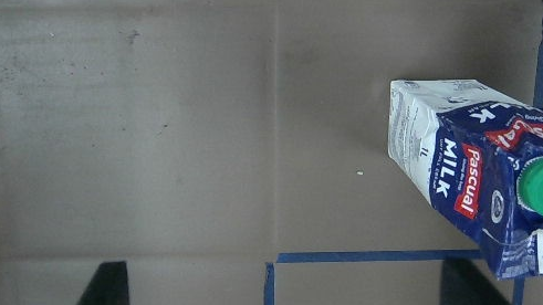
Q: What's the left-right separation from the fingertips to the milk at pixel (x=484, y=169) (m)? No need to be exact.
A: 0.12 metres right
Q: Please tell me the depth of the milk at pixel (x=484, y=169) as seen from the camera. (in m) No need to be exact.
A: 0.29 metres
